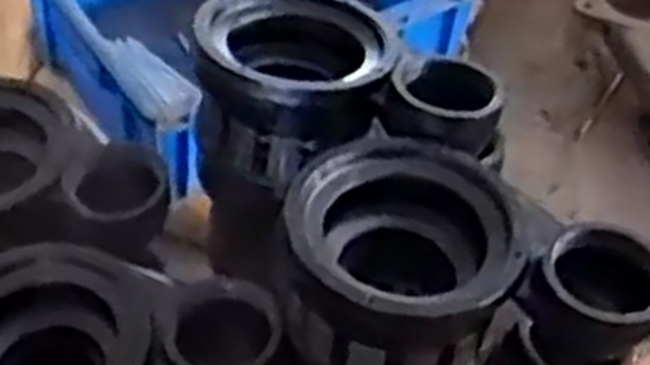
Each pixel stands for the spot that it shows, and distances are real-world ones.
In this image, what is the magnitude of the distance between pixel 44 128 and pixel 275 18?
196mm

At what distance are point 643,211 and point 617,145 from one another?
0.09 meters

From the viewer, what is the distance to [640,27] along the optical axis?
121.7 cm

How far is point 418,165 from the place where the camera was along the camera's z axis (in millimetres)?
711

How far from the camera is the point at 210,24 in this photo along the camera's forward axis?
80.2 cm

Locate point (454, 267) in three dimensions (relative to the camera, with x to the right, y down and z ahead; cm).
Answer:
(8.2, 5.4, 71.5)

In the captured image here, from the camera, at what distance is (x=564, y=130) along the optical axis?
4.078 feet

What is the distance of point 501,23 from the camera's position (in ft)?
4.52

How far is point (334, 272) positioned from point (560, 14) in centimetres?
83.4

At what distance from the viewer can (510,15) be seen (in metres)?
1.38

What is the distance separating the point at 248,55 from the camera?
2.756 ft

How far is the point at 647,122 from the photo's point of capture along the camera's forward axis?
1.23 meters

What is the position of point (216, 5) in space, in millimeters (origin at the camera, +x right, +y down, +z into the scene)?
(-79, -128, 816)

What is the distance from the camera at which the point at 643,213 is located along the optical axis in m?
1.18

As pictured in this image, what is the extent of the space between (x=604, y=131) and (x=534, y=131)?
78 millimetres

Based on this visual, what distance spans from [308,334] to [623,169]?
24.61 inches

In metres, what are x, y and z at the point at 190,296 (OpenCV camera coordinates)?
(-0.086, 0.073, 0.722)
